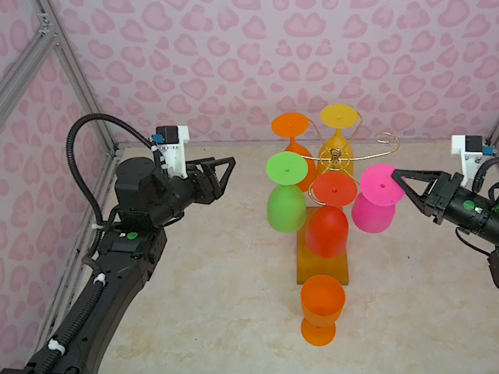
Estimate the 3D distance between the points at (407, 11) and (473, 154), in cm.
48.0
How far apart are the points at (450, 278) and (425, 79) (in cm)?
52.9
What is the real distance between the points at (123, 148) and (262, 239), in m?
0.551
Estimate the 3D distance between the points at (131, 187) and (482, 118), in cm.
105.3
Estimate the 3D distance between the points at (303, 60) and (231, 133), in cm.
32.7
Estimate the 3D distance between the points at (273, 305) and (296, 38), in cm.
64.8
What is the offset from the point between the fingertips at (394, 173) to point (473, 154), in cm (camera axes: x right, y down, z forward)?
11.4, -3.0, -3.9
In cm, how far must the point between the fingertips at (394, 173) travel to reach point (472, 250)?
16.8
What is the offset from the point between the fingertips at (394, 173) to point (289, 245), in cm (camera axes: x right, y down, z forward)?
-16.9, 17.6, 32.8
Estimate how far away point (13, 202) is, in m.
0.854
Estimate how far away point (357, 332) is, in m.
0.868
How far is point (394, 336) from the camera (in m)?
0.862
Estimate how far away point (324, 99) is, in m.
1.149
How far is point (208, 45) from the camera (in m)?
1.020
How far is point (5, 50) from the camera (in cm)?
81.6
